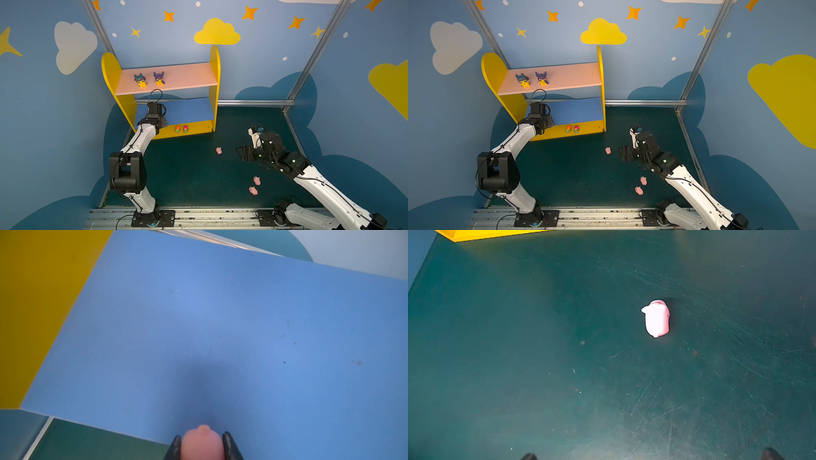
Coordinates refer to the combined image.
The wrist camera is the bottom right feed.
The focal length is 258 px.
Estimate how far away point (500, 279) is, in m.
0.484
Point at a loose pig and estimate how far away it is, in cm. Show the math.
Pixel: (657, 318)
Edge pixels: (652, 301), (662, 335)
Span in pixels = √((662 − 652)² + (335 − 301)²) = 35 px
True span ≈ 4.3 cm
Depth = focal length × true span / span in pixels = 258 × 4.3 / 35 = 31.7 cm
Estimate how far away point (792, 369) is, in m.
0.281
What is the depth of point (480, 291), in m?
0.495
